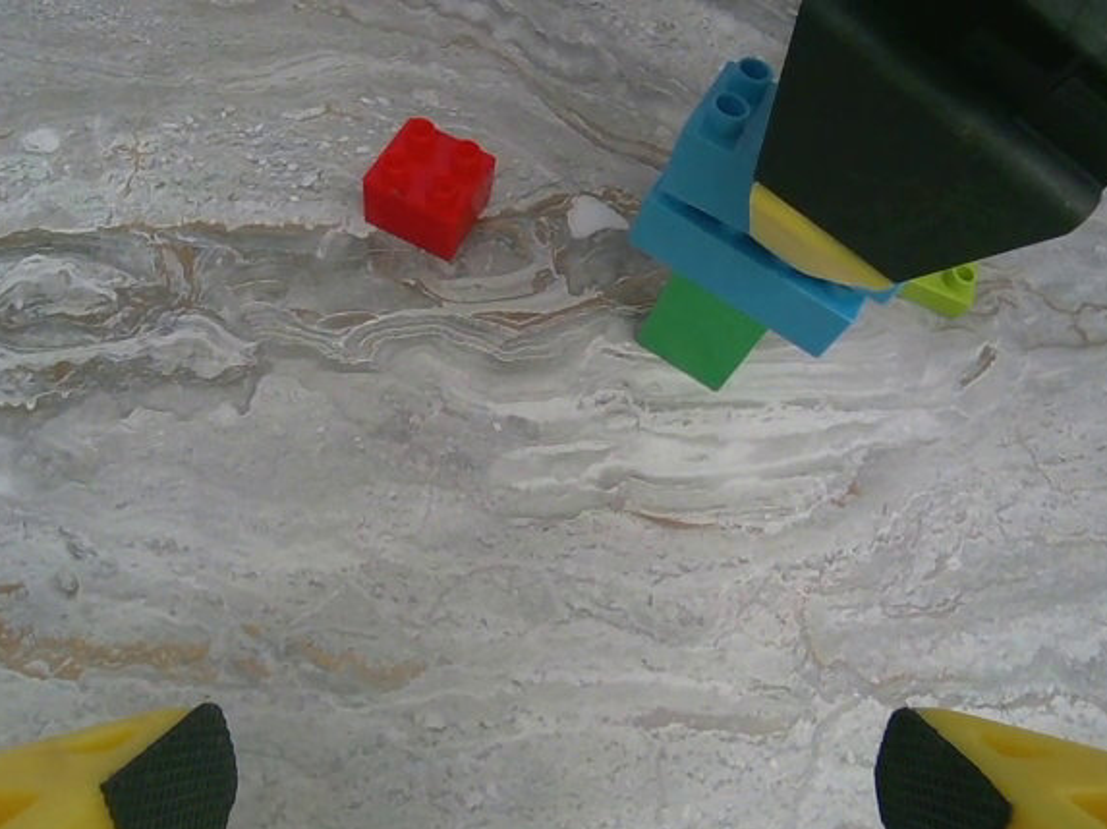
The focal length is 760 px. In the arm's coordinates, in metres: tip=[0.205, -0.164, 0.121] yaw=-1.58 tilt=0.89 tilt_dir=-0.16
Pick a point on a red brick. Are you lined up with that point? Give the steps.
Red brick: pixel (427, 186)
Spot straight below the gripper: (474, 782)
Gap right in the picture ≈ -0.024 m
Gap up in the picture ≈ 0.169 m
Picture right, in the arm's axes = (cos(yaw), sin(yaw)) = (cos(-1.58), sin(-1.58)) = (-0.009, -1.000)
Picture up, in the arm's axes = (-sin(yaw), cos(yaw)) = (1.000, -0.009)
Move = gap right * picture right + gap up * picture up = -0.024 * (-0.009, -1.000) + 0.169 * (1.000, -0.009) = (0.169, 0.022) m
New position = tip + move = (0.205, -0.164) + (0.169, 0.022) = (0.374, -0.142) m
Length of the move = sqrt(0.169^2 + 0.022^2) = 0.170 m
Lined up (within 0.02 m)? 0.170 >= 0.02, so no
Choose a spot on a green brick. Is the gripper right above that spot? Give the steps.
Green brick: pixel (700, 329)
Spot straight below the gripper: (474, 782)
Gap right in the picture ≈ 0.061 m
Gap up in the picture ≈ 0.127 m
Picture right, in the arm's axes = (cos(yaw), sin(yaw)) = (cos(-1.58), sin(-1.58)) = (-0.009, -1.000)
Picture up, in the arm's axes = (-sin(yaw), cos(yaw)) = (1.000, -0.009)
Move = gap right * picture right + gap up * picture up = 0.061 * (-0.009, -1.000) + 0.127 * (1.000, -0.009) = (0.126, -0.062) m
New position = tip + move = (0.205, -0.164) + (0.126, -0.062) = (0.331, -0.226) m
Length of the move = sqrt(0.126^2 + (-0.062)^2) = 0.140 m
Lined up (within 0.02 m)? 0.140 >= 0.02, so no
